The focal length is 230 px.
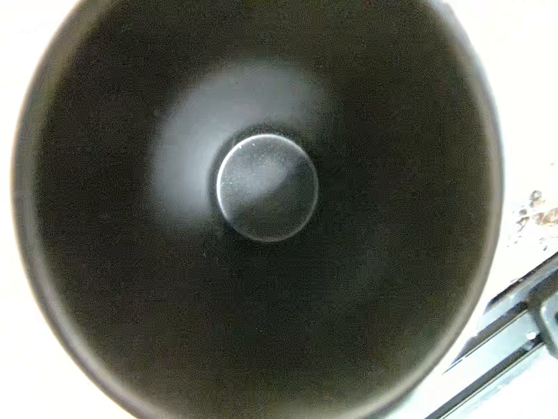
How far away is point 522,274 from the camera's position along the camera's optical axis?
0.17 m

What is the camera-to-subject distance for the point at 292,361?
60mm

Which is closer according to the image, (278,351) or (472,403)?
(278,351)

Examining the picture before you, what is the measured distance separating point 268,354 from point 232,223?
77 mm

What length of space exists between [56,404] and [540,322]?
32.7cm

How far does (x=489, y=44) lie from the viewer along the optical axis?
14.8cm

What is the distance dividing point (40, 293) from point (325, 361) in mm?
60

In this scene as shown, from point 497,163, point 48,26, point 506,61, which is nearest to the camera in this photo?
point 497,163

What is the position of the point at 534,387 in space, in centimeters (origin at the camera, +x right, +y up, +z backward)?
(19.1, -12.5, -17.0)

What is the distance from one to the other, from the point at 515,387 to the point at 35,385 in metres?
0.33

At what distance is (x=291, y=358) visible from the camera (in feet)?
0.20

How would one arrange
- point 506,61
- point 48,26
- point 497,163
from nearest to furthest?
point 497,163 → point 48,26 → point 506,61

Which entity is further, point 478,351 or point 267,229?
point 478,351

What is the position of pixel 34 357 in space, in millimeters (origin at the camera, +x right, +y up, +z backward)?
(-147, -83, -145)

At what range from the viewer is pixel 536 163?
0.16 metres

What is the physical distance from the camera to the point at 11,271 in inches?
5.50

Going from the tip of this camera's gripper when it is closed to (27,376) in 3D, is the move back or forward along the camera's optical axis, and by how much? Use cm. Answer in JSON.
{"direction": "forward", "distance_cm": 5.2}

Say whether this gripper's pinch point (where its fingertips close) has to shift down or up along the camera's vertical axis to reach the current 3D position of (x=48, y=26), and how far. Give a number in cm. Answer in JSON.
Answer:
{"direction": "up", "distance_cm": 14.2}

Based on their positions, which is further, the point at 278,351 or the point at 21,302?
the point at 21,302

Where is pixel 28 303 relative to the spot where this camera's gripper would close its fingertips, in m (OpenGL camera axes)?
(-0.149, -0.001, -0.048)

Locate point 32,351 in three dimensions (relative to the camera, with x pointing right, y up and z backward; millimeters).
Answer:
(-147, -79, -144)

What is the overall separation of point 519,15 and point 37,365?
1.194 ft

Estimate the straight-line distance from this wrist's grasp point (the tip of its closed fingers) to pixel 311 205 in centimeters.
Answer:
6.6

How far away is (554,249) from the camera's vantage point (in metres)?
0.17

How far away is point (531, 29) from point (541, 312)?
0.18 metres

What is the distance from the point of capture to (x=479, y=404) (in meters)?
0.17

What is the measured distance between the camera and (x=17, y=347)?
5.66 inches
